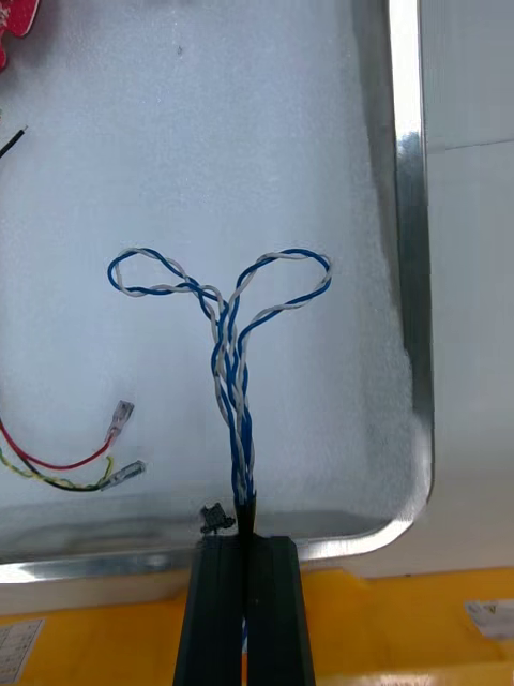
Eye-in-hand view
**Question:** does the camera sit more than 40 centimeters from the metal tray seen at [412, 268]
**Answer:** No

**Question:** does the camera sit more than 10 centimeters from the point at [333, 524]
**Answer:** Yes

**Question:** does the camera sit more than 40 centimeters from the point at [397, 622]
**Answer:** No

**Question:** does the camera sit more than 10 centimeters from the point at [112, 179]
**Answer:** Yes

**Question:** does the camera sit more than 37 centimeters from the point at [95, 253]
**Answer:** No

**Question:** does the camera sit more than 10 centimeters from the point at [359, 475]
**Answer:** Yes

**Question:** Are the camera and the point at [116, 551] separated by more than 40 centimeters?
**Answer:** No

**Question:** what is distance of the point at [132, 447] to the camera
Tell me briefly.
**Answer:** Depth: 20.9 centimeters.

